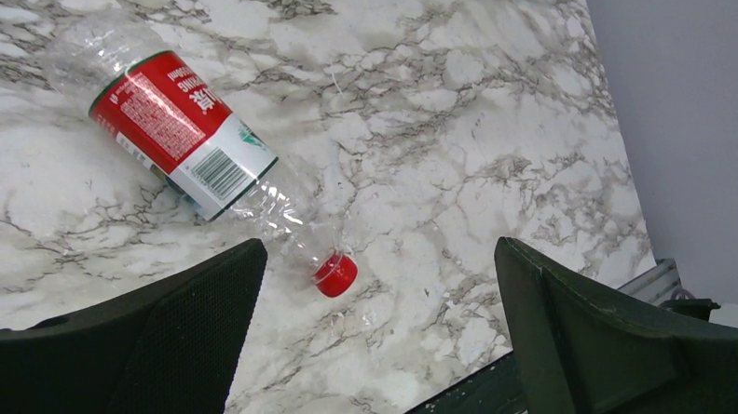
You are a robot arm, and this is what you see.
Dragging a cursor across the photo from the left edge to the right edge, which would it pass first, the red cap at pixel (335, 274) or the red label at pixel (160, 106)? Answer: the red label
Would sliding the red label at pixel (160, 106) a little rightward in the image bring it nearer to the red cap at pixel (335, 274)? Answer: yes
